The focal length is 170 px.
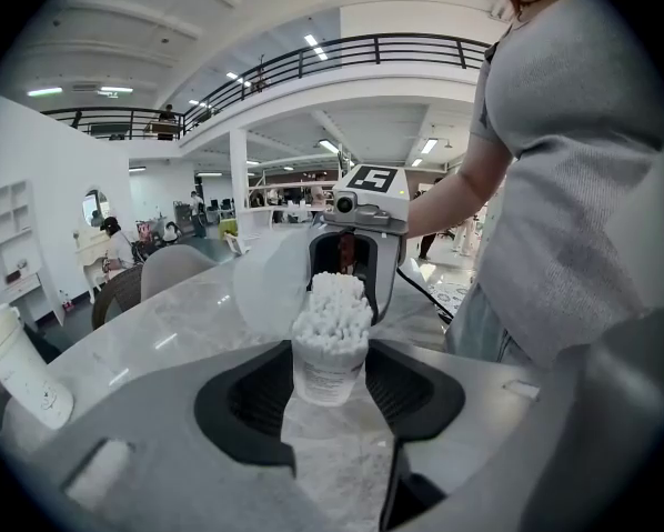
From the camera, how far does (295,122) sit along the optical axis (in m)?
2.965

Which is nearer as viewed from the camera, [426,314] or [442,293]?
[426,314]

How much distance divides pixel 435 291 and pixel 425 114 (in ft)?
9.813

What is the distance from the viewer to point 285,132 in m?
3.459

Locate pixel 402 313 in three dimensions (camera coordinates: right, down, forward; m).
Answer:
(0.147, 0.101, 0.331)

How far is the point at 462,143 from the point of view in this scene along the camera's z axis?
3068 mm

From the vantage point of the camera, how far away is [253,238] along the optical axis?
1.898m

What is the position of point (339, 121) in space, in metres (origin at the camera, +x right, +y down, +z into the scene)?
(0.176, -3.151, 2.940)

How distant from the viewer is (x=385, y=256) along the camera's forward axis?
15.8 centimetres

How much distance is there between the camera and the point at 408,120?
8.428 feet

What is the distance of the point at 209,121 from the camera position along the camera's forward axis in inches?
94.07

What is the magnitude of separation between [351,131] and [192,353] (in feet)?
15.855

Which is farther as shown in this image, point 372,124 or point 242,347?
point 372,124

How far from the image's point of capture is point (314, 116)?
2409 mm

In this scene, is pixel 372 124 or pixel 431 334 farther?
pixel 372 124

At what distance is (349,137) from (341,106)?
2149 millimetres

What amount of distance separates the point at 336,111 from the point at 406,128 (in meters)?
1.658

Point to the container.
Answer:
(330, 363)
